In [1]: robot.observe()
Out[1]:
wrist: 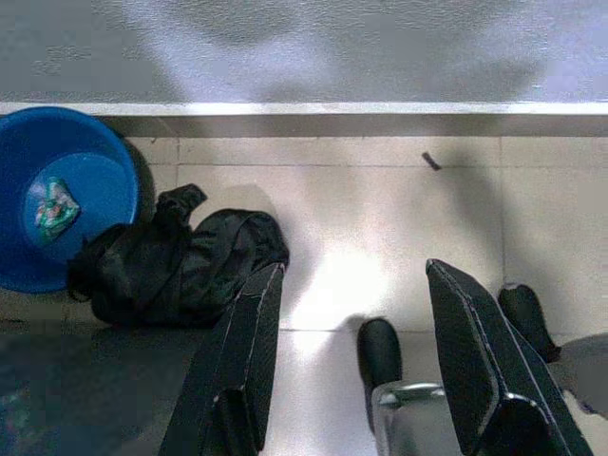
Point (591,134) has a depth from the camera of 677mm.
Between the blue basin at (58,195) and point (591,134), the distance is 926mm.
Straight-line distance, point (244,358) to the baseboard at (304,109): 561mm.
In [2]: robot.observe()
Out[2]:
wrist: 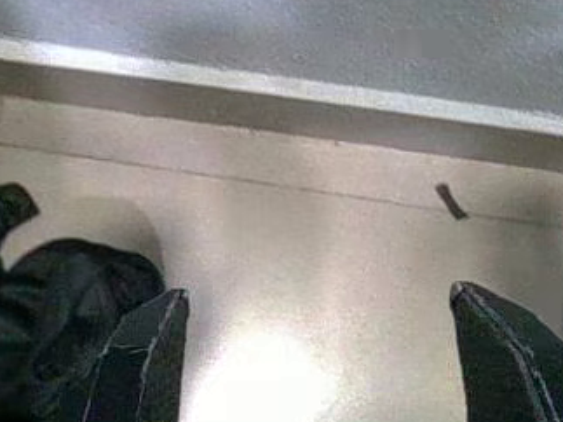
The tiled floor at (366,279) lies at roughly 698mm from the camera.
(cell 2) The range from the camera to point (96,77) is 622mm.
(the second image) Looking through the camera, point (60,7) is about 524mm away.
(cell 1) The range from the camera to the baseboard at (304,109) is 597mm.
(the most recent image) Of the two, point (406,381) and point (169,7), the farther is point (406,381).
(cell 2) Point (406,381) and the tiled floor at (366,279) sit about 102mm from each other.
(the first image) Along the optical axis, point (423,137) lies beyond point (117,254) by 166mm.
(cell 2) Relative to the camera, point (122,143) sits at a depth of 700mm.
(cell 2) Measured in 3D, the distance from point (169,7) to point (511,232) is 407mm.
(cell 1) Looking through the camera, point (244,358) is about 73mm away.
